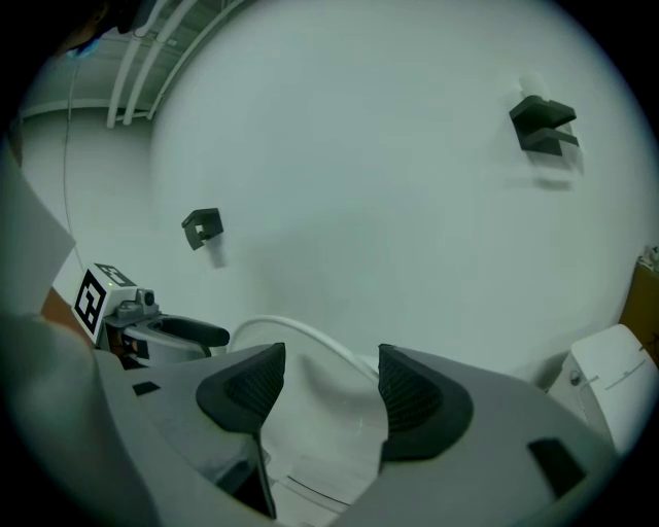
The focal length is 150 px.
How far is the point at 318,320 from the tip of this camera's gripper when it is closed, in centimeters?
42.3

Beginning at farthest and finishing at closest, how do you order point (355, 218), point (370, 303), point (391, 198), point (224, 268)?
point (224, 268) > point (370, 303) > point (355, 218) > point (391, 198)

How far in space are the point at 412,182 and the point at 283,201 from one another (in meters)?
0.340

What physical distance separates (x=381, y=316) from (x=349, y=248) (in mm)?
215

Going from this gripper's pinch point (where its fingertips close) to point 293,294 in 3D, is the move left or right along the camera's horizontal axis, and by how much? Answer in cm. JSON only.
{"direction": "left", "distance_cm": 11.3}

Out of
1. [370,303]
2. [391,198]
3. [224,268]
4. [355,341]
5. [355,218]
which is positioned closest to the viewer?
[391,198]

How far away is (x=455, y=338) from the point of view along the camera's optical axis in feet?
1.149

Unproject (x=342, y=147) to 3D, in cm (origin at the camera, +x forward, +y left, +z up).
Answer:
(32.2, -3.1, 28.1)

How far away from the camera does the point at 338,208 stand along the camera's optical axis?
37.4cm

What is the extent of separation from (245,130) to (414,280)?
0.703 m

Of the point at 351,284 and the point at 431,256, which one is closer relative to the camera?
the point at 431,256

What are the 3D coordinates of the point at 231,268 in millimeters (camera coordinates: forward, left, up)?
(607, 426, -17)

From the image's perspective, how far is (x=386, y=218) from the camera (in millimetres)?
339

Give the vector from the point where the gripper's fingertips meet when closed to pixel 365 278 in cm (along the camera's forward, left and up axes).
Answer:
(29.7, -10.1, 1.5)

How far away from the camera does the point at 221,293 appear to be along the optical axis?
69.6cm

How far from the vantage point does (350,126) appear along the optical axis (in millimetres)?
296

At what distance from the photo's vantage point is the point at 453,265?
30.9 cm

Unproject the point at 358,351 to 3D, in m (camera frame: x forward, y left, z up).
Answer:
(0.485, -0.101, -0.299)

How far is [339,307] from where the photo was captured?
0.459m

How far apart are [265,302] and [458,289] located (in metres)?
0.642

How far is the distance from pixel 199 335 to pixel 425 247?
0.458 m

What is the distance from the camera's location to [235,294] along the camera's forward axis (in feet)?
2.140

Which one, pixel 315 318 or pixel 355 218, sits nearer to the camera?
pixel 355 218

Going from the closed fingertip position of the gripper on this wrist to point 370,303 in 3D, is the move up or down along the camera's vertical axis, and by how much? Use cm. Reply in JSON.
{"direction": "down", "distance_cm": 5.6}

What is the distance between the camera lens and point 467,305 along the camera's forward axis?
31.7 cm

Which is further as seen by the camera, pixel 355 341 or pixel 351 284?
pixel 355 341

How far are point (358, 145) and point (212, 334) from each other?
0.459 m
